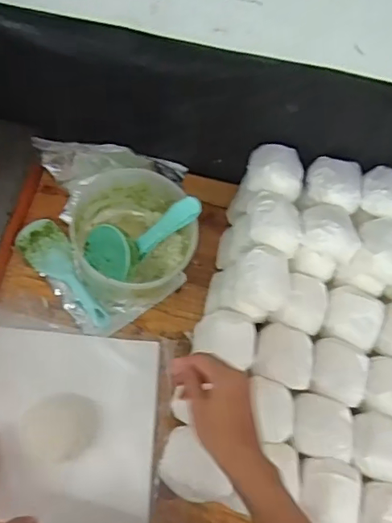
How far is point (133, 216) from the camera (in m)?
0.676
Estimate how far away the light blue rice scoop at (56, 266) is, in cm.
77.8
